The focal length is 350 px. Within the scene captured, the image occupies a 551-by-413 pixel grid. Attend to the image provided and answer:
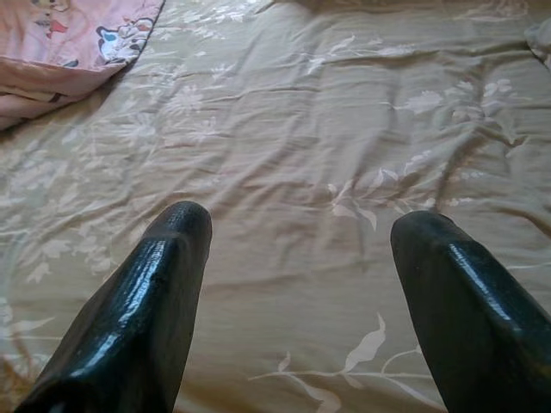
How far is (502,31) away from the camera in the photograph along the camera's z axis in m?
0.623

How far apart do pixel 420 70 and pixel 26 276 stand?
690 mm

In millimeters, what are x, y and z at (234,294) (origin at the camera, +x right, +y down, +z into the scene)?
(-48, 101, 400)

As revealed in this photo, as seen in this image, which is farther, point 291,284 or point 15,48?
point 15,48

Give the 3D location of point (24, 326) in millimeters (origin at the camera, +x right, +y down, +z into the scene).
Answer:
(-302, 142, 409)

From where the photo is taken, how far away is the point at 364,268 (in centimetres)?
39.7

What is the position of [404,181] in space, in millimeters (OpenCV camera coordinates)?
(172, -36, 458)

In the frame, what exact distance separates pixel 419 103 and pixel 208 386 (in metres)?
0.508

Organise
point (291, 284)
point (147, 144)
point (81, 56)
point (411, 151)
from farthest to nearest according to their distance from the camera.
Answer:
point (81, 56) → point (147, 144) → point (411, 151) → point (291, 284)

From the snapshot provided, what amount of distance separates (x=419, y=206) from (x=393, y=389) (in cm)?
21.9

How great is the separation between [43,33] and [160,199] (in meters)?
0.638

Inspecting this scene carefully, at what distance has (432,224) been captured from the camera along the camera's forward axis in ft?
0.284

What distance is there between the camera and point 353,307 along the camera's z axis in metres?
0.373

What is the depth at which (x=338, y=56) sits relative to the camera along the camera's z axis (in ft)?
2.144

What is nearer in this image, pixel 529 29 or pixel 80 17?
pixel 529 29

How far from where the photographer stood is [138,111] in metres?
0.634

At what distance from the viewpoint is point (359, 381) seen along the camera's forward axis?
335 mm

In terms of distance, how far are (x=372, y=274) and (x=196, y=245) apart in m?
0.338

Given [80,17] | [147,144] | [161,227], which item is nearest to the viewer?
[161,227]

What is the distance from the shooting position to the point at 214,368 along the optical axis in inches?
14.13

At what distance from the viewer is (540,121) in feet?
1.626

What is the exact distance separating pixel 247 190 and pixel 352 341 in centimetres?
24.1

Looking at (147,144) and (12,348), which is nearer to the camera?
(12,348)
